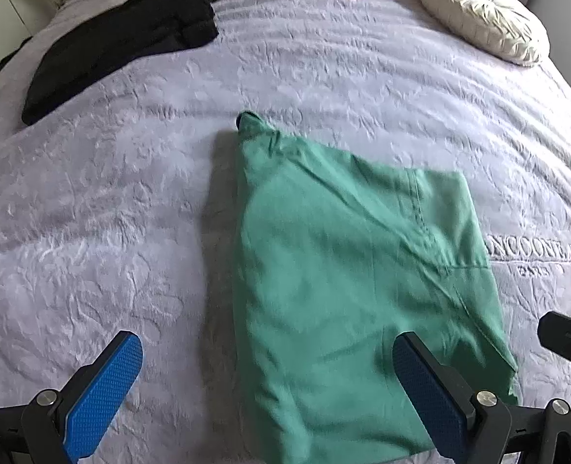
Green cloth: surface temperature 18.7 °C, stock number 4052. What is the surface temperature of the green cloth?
18.7 °C
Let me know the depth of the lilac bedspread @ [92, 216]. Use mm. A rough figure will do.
around 319 millimeters
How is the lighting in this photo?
Bright and fairly even
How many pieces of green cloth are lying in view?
One
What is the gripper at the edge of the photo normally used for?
It is used to grasp and pick things up.
